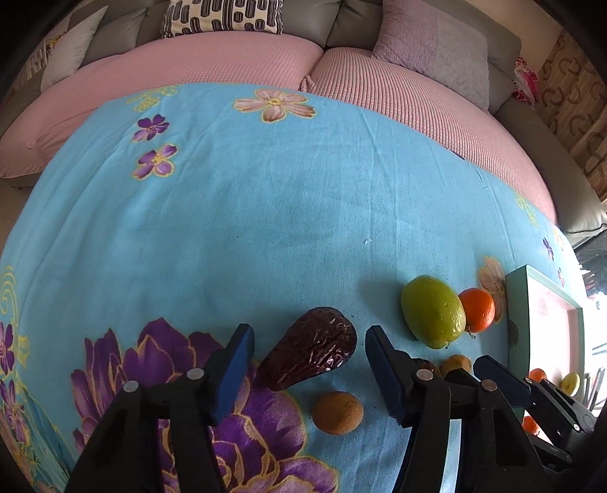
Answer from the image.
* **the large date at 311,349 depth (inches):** 4.2
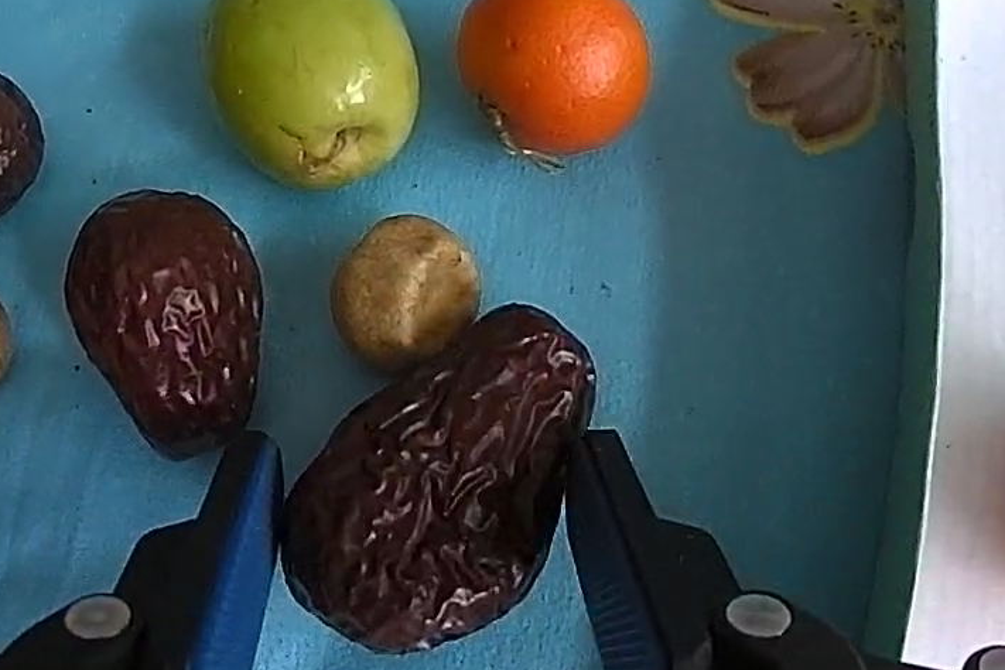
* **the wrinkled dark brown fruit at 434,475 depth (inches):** 4.5
